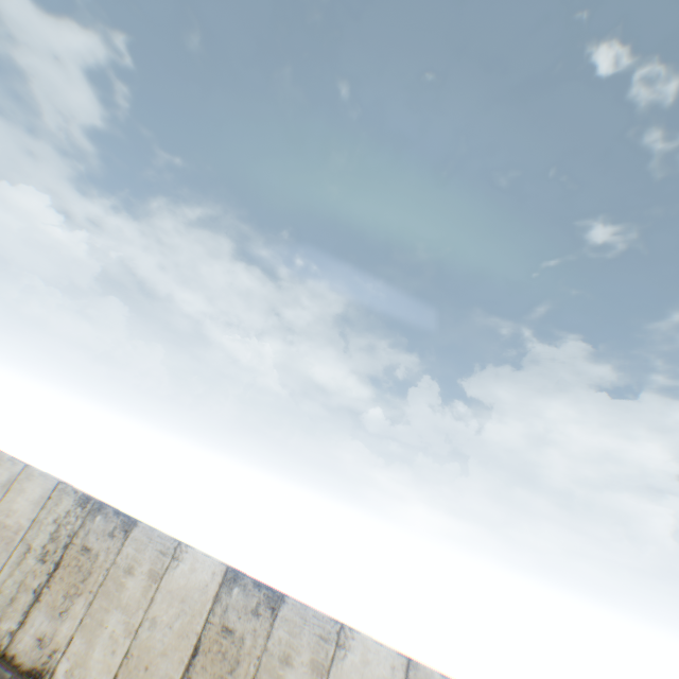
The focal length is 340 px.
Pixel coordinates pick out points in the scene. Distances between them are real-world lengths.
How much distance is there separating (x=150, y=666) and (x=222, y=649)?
54.5 inches

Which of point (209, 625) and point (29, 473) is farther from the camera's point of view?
point (29, 473)

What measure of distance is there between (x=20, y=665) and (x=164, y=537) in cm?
325

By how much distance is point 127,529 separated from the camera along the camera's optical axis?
294 inches

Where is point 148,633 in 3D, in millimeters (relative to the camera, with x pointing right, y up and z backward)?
(-3655, -5620, -6480)

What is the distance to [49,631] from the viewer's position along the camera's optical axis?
675 cm

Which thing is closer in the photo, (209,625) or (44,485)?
(209,625)

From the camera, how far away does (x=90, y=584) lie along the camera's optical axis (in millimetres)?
7059

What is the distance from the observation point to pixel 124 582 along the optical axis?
22.9 feet

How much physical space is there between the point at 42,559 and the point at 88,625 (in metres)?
1.90

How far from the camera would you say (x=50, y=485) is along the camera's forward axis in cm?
826

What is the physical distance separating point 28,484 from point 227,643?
6.33 metres

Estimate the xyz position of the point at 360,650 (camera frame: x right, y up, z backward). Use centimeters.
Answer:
(36, -540, -588)

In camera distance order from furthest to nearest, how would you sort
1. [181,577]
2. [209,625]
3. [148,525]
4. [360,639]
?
1. [148,525]
2. [181,577]
3. [209,625]
4. [360,639]

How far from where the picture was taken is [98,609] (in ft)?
22.4

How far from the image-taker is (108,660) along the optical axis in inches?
251

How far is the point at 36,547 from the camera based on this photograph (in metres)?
7.59

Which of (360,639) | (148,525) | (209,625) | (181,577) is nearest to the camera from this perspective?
(360,639)

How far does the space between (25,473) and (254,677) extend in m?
7.32

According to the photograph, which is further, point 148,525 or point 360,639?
point 148,525

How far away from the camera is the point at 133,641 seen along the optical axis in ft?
21.2

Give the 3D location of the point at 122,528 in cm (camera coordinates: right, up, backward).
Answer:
(-479, -418, -750)

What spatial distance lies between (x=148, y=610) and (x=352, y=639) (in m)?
4.05
